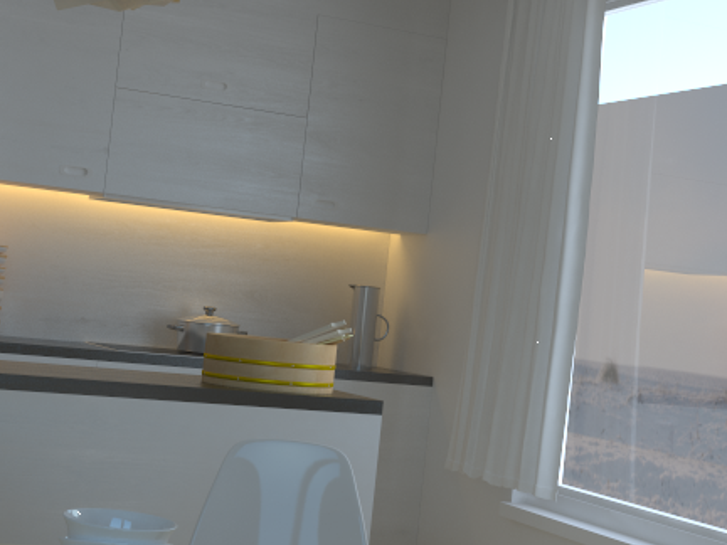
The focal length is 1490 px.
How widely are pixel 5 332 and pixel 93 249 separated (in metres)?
0.49

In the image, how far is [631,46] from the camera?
17.2 ft

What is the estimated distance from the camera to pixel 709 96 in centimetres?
477

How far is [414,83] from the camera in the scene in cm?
637

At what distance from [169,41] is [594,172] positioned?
1798mm

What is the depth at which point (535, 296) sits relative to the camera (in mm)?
5291

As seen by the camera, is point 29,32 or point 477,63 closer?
point 29,32

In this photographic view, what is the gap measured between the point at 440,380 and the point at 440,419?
6.3 inches

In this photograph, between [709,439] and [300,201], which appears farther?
[300,201]

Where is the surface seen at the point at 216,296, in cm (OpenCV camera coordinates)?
(-63, 10, 645)

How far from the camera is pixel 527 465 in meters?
5.20

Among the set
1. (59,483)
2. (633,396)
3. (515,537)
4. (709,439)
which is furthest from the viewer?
(515,537)

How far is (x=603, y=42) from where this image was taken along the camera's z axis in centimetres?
541

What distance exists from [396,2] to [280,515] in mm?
3567

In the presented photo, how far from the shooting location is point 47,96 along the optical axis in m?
5.77

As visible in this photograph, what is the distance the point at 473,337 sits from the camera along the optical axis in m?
5.76

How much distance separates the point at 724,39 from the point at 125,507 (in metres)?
2.38

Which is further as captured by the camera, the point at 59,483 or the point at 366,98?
the point at 366,98

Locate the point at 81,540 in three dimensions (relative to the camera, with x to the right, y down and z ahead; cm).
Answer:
(-36, 35, 195)

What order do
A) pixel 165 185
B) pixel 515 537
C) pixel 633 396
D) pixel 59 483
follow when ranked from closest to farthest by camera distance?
pixel 59 483, pixel 633 396, pixel 515 537, pixel 165 185

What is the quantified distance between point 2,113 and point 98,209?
27.1 inches

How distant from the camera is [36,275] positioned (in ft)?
20.2

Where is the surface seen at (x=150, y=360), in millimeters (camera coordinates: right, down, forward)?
(-808, 336, 5735)
